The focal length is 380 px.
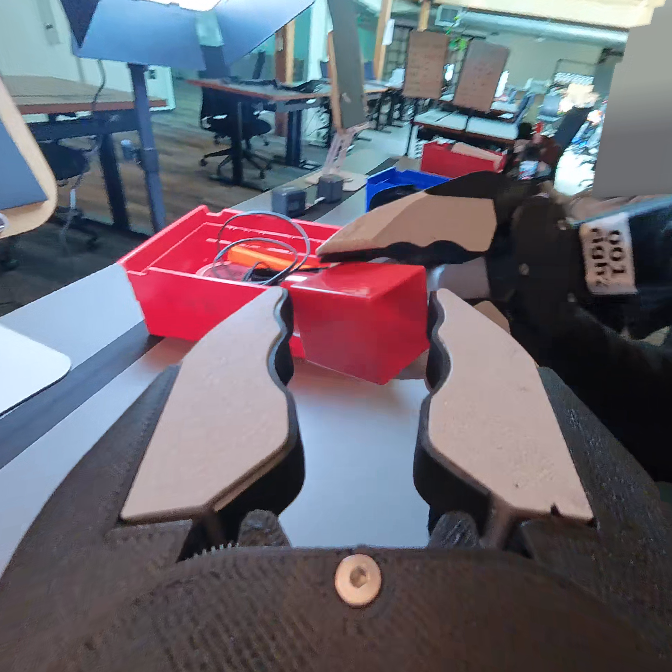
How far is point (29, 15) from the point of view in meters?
3.89

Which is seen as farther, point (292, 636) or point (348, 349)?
point (348, 349)

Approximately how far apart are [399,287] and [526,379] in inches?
1.88

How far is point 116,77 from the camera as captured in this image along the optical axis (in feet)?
15.73

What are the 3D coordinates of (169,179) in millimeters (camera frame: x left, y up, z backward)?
(1415, 1353, -3325)

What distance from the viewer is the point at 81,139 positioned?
7.715 ft

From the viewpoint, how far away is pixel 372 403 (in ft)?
1.42

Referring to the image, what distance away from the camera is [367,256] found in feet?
0.50

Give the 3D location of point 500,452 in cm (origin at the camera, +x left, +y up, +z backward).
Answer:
(-3.1, -2.2, -7.0)

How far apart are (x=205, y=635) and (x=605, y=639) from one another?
4.7cm

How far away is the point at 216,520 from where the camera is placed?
0.215 ft

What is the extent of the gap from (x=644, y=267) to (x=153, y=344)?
0.48m

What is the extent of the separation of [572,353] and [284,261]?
1.395ft

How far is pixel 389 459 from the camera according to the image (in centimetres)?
37.6

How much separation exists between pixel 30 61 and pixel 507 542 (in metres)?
5.81

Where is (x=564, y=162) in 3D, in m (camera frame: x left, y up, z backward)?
(-2.258, 1.702, -3.518)

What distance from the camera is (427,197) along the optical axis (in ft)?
0.52

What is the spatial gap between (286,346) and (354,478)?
0.28 m

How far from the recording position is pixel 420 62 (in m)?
2.08

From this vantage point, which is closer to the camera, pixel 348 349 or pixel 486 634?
pixel 486 634
